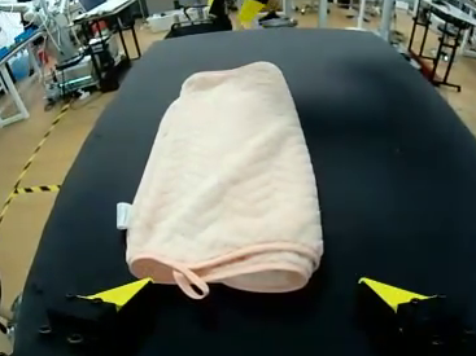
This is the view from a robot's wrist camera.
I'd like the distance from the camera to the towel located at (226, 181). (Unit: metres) about 0.272 metres
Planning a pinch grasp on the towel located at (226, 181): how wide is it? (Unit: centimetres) about 19.0 centimetres
